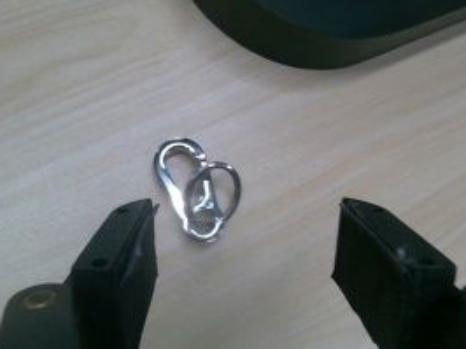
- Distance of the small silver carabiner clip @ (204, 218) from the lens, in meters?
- It's 0.170 m away.
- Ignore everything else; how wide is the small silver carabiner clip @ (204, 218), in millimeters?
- Best guess: 32 mm.
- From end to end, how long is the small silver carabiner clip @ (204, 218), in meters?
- About 0.045 m, I think.
